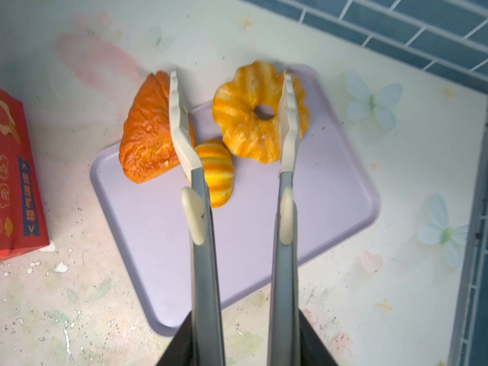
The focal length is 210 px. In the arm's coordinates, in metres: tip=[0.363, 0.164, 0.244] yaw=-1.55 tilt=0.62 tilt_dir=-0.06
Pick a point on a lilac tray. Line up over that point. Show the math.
Lilac tray: pixel (261, 249)
Where the gripper would land: (230, 259)
Offset right in the image ≈ 0.047 m
Offset up in the image ≈ 0.012 m
Image right, in the arm's axes = (cos(yaw), sin(yaw)) = (cos(-1.55), sin(-1.55)) = (0.021, -1.000)
Image up, in the arm's axes = (-sin(yaw), cos(yaw)) = (1.000, 0.021)
Move = offset right * image right + offset up * image up = 0.047 * (0.021, -1.000) + 0.012 * (1.000, 0.021) = (0.013, -0.047) m
Goal = tip + move = (0.363, 0.164) + (0.013, -0.047) = (0.376, 0.117) m
Length of the move = sqrt(0.013^2 + (-0.047)^2) = 0.049 m
Already lined up (within 0.02 m)? 0.049 >= 0.02, so no
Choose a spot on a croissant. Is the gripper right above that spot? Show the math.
Croissant: pixel (147, 137)
Where the gripper would land: (230, 259)
Offset right in the image ≈ -0.110 m
Offset up in the image ≈ 0.151 m
Image right, in the arm's axes = (cos(yaw), sin(yaw)) = (cos(-1.55), sin(-1.55)) = (0.021, -1.000)
Image up, in the arm's axes = (-sin(yaw), cos(yaw)) = (1.000, 0.021)
Move = offset right * image right + offset up * image up = -0.110 * (0.021, -1.000) + 0.151 * (1.000, 0.021) = (0.149, 0.113) m
Goal = tip + move = (0.363, 0.164) + (0.149, 0.113) = (0.512, 0.277) m
Length of the move = sqrt(0.149^2 + 0.113^2) = 0.187 m
Lined up (within 0.02 m)? 0.187 >= 0.02, so no
